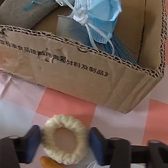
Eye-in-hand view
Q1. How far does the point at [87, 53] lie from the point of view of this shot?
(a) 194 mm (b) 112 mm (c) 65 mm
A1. (b) 112 mm

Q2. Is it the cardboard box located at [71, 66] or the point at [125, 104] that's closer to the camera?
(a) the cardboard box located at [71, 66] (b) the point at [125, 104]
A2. (a) the cardboard box located at [71, 66]

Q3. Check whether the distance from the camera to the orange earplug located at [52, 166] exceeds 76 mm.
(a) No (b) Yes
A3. (b) Yes

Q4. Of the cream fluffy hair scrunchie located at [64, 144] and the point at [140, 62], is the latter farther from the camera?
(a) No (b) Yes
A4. (b) Yes

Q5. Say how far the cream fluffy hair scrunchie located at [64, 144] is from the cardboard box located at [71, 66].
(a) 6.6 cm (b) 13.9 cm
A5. (a) 6.6 cm

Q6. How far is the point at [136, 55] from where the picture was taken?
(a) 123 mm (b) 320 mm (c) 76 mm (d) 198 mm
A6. (d) 198 mm

